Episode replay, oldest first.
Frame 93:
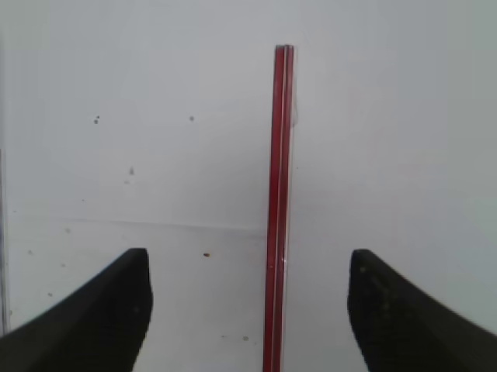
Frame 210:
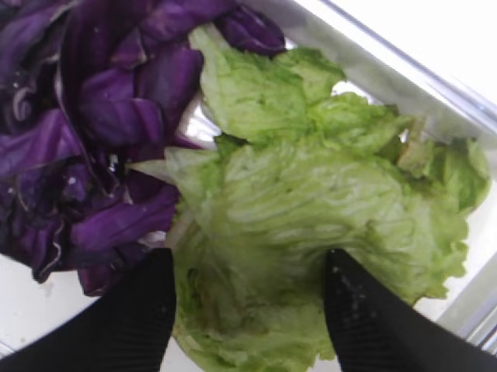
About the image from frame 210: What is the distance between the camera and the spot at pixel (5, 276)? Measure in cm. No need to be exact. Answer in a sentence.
As far as I can tell, the spot at pixel (5, 276) is 16 centimetres from the camera.
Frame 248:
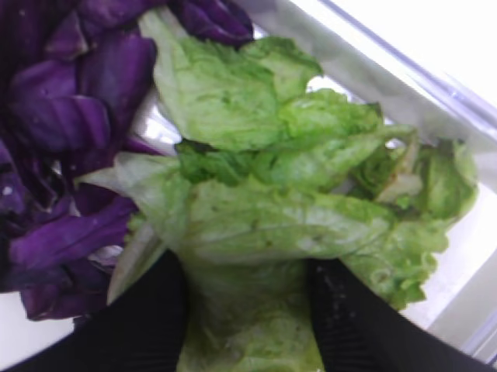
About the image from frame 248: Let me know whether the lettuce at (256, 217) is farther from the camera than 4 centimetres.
Yep
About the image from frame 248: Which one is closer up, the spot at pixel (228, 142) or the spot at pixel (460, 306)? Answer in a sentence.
Between the spot at pixel (460, 306) and the spot at pixel (228, 142), the nearer to the camera turns out to be the spot at pixel (228, 142).
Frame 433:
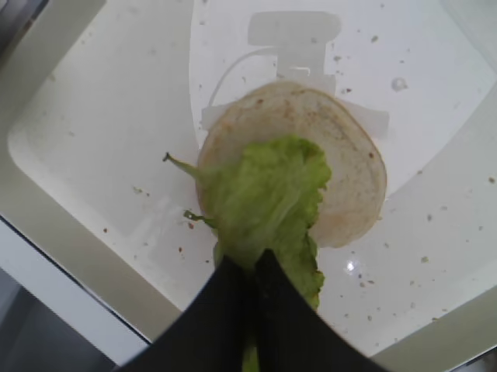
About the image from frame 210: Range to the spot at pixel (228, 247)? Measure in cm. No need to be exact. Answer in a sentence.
The distance from the camera to the spot at pixel (228, 247) is 12 centimetres.
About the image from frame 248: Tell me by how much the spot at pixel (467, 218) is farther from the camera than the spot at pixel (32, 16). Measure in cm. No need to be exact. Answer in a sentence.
The front-to-back separation from the spot at pixel (32, 16) back to the spot at pixel (467, 218) is 3 centimetres.
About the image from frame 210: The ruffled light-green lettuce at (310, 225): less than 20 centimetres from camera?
Yep
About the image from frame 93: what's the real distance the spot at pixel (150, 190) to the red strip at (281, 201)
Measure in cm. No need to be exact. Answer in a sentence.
The direct distance between the spot at pixel (150, 190) and the red strip at (281, 201) works out to 7 centimetres.
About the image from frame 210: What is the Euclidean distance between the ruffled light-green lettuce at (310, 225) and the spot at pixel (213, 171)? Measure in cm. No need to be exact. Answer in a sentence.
In the real scene, the ruffled light-green lettuce at (310, 225) and the spot at pixel (213, 171) are separated by 4 centimetres, point to point.
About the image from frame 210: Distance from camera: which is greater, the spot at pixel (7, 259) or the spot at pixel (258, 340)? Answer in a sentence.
For the spot at pixel (7, 259) versus the spot at pixel (258, 340), the deeper object is the spot at pixel (7, 259).
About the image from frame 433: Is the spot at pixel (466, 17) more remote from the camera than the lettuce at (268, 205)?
Yep
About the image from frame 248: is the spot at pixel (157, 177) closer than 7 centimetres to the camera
Nope
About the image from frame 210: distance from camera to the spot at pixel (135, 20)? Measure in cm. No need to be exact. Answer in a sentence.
The spot at pixel (135, 20) sits 12 centimetres from the camera.
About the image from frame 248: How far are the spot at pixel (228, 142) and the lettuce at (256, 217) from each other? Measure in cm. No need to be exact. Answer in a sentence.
distance from the spot at pixel (228, 142) to the lettuce at (256, 217) is roughly 3 centimetres
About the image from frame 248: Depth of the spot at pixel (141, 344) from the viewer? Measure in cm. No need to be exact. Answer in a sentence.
The depth of the spot at pixel (141, 344) is 7 centimetres.
